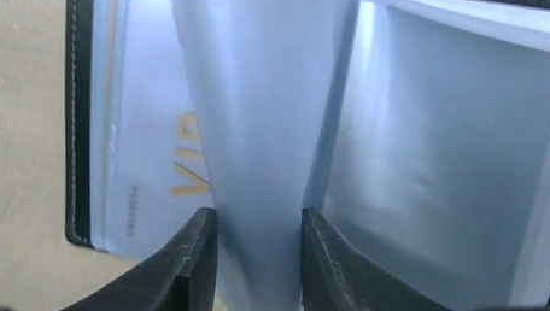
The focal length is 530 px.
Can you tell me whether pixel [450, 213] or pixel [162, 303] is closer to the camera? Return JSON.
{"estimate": "pixel [162, 303]"}
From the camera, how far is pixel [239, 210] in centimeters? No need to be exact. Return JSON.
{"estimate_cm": 14}
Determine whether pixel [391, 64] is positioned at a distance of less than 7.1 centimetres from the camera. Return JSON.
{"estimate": false}
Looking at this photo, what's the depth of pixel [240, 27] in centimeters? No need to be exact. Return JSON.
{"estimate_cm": 13}
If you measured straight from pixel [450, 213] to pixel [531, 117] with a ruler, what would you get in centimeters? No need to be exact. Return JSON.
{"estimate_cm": 3}
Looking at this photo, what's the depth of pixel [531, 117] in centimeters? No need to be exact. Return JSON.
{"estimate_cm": 13}
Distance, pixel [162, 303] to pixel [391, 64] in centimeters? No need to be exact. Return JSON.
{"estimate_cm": 9}
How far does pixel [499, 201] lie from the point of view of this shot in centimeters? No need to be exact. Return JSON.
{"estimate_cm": 13}
